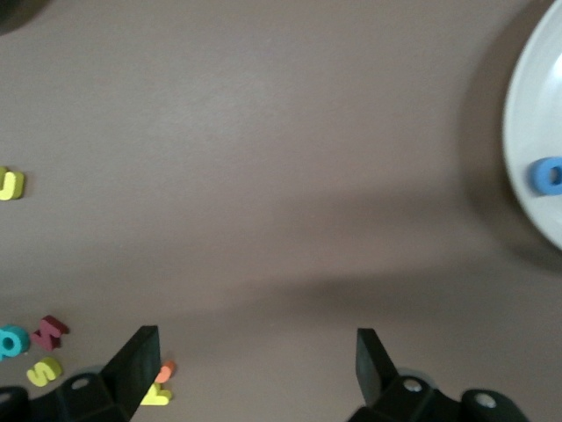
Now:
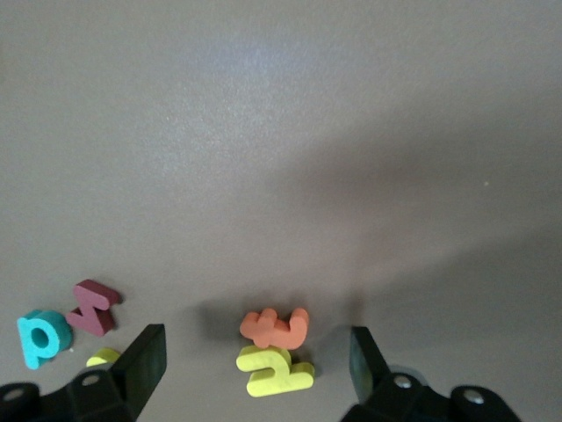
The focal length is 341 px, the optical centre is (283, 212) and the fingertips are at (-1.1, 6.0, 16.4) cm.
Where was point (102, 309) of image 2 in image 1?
[55, 336]
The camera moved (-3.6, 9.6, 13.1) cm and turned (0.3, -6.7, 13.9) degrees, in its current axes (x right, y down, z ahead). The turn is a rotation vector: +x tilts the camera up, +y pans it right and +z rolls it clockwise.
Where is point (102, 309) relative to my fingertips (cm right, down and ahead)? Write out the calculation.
In image 1: (55, 336)
Lens distortion: small
With the camera's turn undone = (55, 336) rotated by (-0.3, 6.7, -13.9) degrees = (141, 374)
Shift in y = 374 − 309 = 65 px
Pixels from centre = 374 − 212 = 162 px
Depth = (focal length × move down − pixels from centre × move ahead) ÷ shift = (341 × 9.6 − 162 × 13.1) ÷ 65 = (3273.6 − 2122.2) ÷ 65 = 1151.4 ÷ 65 = 17.7 cm
Right of the camera = (x − centre x) × depth ÷ focal length = (102 − 283) × 17.7 ÷ 341 = -9.4 cm
Down from the camera = (y − centre y) × depth ÷ focal length = (309 − 212) × 17.7 ÷ 341 = 5.0 cm
Offset = (right, down, depth) − fingertips = (-9.4, 5.0, 17.7) − (-1.1, 6.0, 16.4) = (-8.3, -1.0, 1.3) cm
Between the fingers? no
